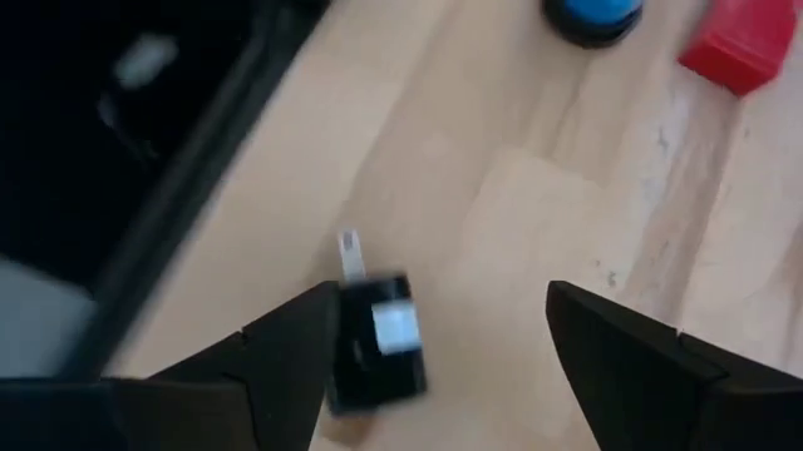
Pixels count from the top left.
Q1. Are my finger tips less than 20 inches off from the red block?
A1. Yes.

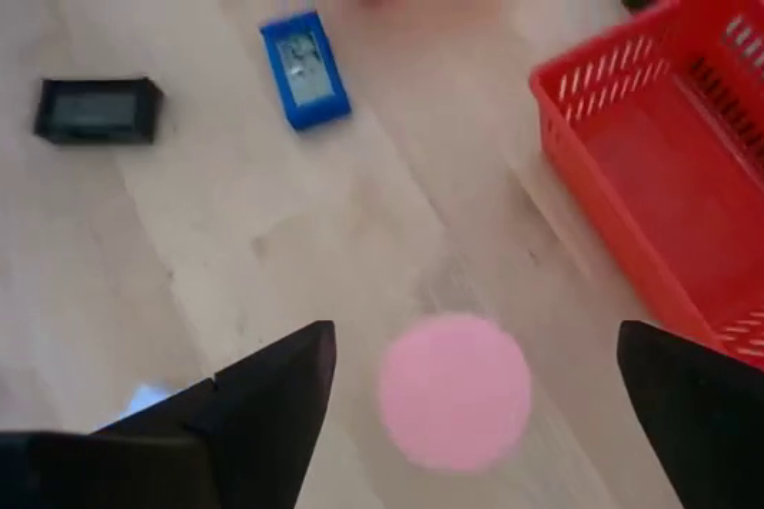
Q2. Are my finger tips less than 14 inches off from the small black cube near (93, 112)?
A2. Yes.

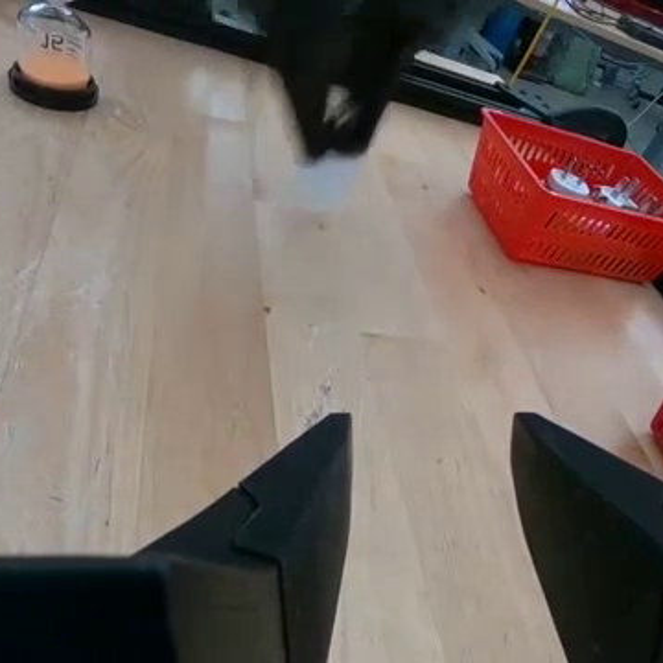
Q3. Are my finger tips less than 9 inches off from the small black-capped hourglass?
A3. No.

